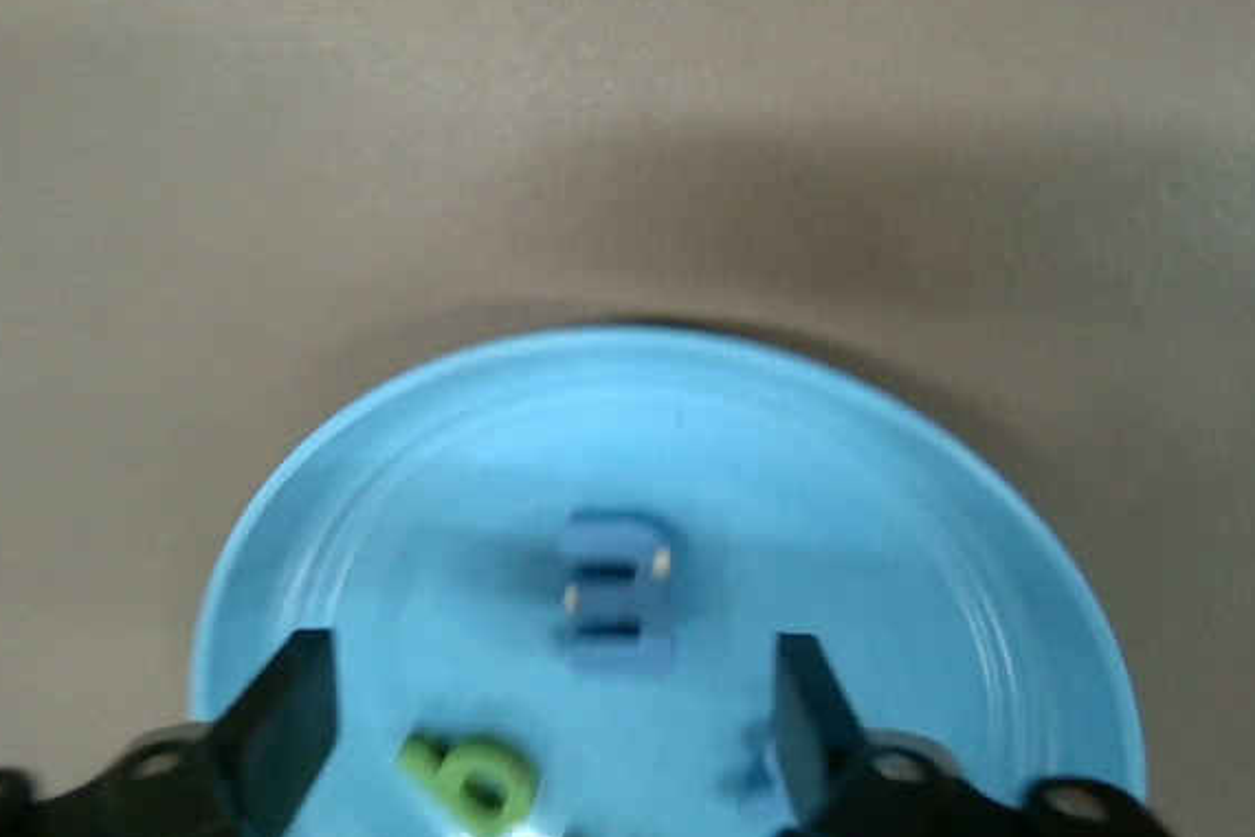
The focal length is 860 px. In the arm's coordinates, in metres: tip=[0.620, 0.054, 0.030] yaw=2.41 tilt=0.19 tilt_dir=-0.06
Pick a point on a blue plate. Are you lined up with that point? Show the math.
Blue plate: at (827, 512)
Spot straight below the gripper: (575, 630)
Offset right in the image ≈ 0.054 m
Offset up in the image ≈ 0.025 m
Image right, in the arm's axes = (cos(yaw), sin(yaw)) = (cos(2.41), sin(2.41)) = (-0.744, 0.668)
Image up, in the arm's axes = (-sin(yaw), cos(yaw)) = (-0.668, -0.744)
Move = offset right * image right + offset up * image up = 0.054 * (-0.744, 0.668) + 0.025 * (-0.668, -0.744) = (-0.057, 0.017) m
Target = tip + move = (0.620, 0.054) + (-0.057, 0.017) = (0.563, 0.071) m
Distance to move = sqrt((-0.057)^2 + 0.017^2) = 0.059 m
Lined up (within 0.02 m)? 0.059 >= 0.02, so no
